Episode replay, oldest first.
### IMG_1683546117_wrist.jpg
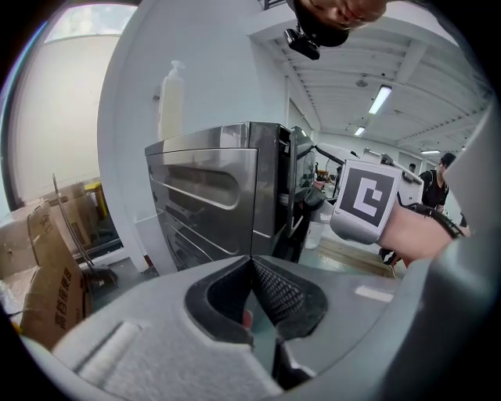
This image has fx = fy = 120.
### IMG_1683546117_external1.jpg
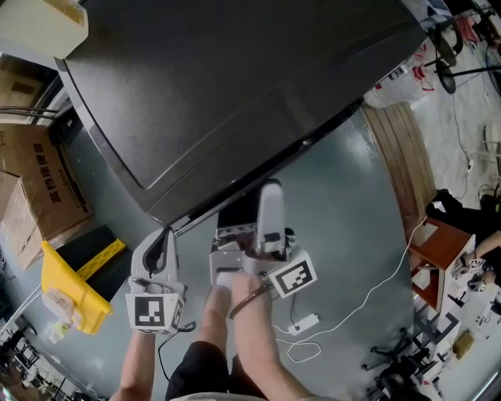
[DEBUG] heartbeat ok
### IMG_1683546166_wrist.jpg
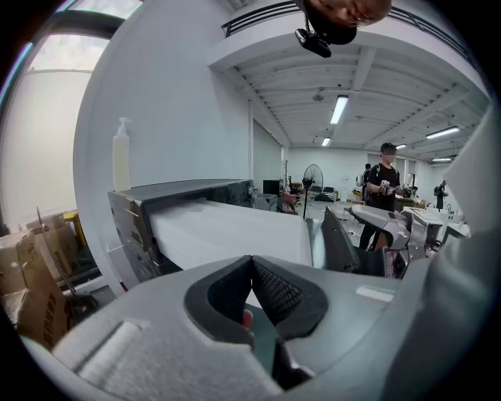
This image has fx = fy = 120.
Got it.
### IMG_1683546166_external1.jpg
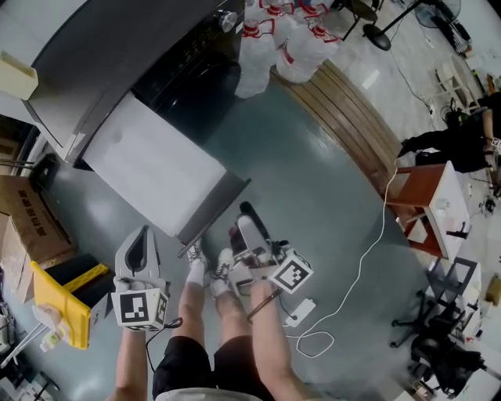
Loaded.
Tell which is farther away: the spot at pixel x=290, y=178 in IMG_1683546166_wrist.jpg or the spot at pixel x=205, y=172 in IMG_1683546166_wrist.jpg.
The spot at pixel x=290, y=178 in IMG_1683546166_wrist.jpg.
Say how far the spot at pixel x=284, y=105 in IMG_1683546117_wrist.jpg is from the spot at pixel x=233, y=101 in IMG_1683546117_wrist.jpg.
129.3 cm.
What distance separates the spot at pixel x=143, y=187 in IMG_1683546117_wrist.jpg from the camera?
60.5 cm.
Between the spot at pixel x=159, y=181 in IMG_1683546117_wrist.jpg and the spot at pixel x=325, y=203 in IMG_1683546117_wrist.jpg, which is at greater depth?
The spot at pixel x=159, y=181 in IMG_1683546117_wrist.jpg.
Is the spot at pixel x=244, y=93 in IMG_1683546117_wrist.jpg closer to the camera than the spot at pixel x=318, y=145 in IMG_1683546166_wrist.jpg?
Yes.
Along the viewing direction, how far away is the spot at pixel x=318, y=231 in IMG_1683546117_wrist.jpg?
107.4 cm.
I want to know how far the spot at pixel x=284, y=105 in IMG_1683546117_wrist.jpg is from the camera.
168.0 cm.
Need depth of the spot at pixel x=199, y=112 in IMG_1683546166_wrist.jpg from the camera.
105.6 cm.
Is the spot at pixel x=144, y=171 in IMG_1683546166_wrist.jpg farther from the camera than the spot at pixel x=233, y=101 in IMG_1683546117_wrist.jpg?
No.
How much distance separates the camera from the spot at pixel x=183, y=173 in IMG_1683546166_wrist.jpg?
102.8 cm.
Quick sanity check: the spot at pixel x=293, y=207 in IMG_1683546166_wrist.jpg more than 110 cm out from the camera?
Yes.
